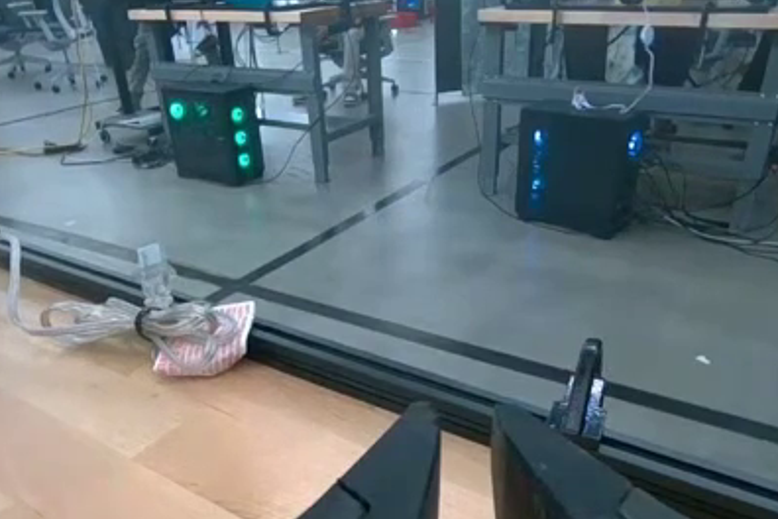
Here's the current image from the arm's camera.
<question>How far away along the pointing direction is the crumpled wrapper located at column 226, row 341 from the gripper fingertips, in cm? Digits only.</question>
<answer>27.4</answer>
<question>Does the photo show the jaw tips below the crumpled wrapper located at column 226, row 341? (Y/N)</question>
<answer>Y.</answer>
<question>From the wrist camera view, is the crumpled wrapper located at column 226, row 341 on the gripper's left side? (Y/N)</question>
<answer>Y.</answer>
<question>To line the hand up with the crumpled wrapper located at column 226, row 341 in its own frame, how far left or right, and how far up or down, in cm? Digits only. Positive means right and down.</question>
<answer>[-12.2, 8.0]</answer>
